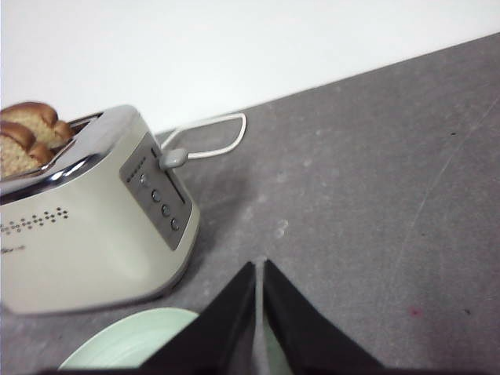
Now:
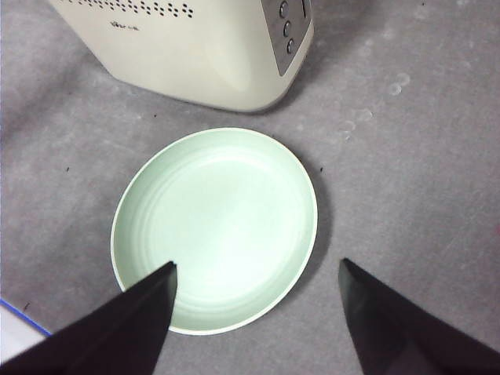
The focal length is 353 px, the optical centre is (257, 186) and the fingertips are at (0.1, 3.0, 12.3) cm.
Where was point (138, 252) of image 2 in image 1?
out of view
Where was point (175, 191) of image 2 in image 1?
out of view
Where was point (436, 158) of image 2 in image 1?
[331, 272]
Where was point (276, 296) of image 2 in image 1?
out of view
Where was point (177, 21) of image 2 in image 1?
[57, 226]
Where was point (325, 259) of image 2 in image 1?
out of view
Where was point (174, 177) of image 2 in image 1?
out of view
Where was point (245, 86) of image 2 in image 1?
[144, 272]
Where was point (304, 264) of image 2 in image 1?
out of view
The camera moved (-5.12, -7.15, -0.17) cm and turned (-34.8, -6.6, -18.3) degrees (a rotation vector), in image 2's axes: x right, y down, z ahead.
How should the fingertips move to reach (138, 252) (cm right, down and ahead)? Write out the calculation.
Same point in image 1: out of view, so can't triangulate
Depth ≈ 34.6 cm
Right of the camera = (x − centre x) × depth ÷ focal length = (138 − 257) × 34.6 ÷ 353 = -11.7 cm
Down from the camera = (y − centre y) × depth ÷ focal length = (252 − 186) × 34.6 ÷ 353 = 6.5 cm
From the fingertips = (right, down, depth) − fingertips = (-11.7, 6.5, 34.6) − (0.1, 3.0, 12.3) = (-11.8, 3.5, 22.3) cm
Would the fingertips close on that exact spot? no
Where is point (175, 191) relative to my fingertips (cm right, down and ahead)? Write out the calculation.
Same point in image 1: out of view, so can't triangulate
Depth ≈ 37.0 cm
Right of the camera = (x − centre x) × depth ÷ focal length = (175 − 257) × 37.0 ÷ 353 = -8.6 cm
Down from the camera = (y − centre y) × depth ÷ focal length = (191 − 186) × 37.0 ÷ 353 = 0.5 cm
From the fingertips = (right, down, depth) − fingertips = (-8.6, 0.5, 37.0) − (0.1, 3.0, 12.3) = (-8.7, -2.5, 24.7) cm
Would the fingertips close on that exact spot? no
